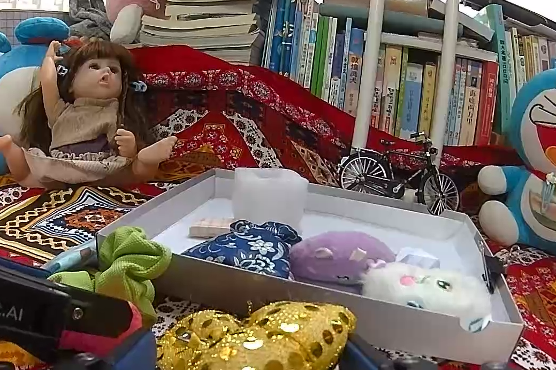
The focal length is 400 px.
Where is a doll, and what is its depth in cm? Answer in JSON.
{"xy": [74, 139], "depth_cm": 44.7}
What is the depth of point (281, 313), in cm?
13.7
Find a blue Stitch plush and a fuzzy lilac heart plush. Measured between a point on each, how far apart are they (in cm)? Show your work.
Blue Stitch plush: at (11, 77), depth ≈ 46.2 cm
Fuzzy lilac heart plush: at (335, 255), depth ≈ 26.3 cm
Difference in the image plane ≈ 46.4 cm
Depth difference = 46.2 − 26.3 = 19.9 cm
Straight-line distance = √(difference in the image plane² + depth difference²) = √(46.4² + 19.9²) = 50.5 cm
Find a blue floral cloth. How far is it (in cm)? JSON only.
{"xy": [255, 248], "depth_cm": 27.8}
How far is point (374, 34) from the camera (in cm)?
47.8
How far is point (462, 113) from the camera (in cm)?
50.0
